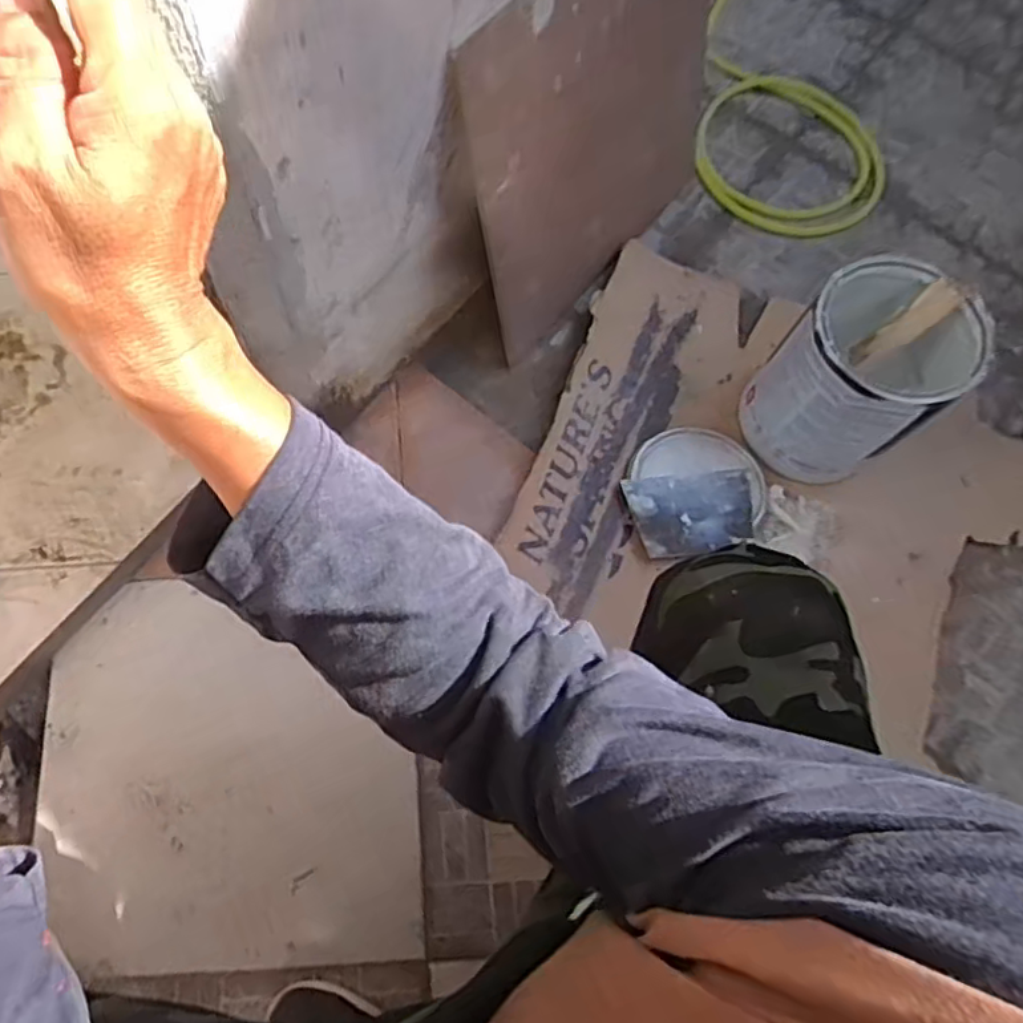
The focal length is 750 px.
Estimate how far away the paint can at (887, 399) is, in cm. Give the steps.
Endpoints: (757, 457), (980, 296)
Physical size ≈ 29.6 cm
Size in pixels = √((980 - 757)² + (457 - 296)²) = 275 px
Distance = focal length · physical size / size in pixels = 750 · 29.6 / 275 = 80.7 cm
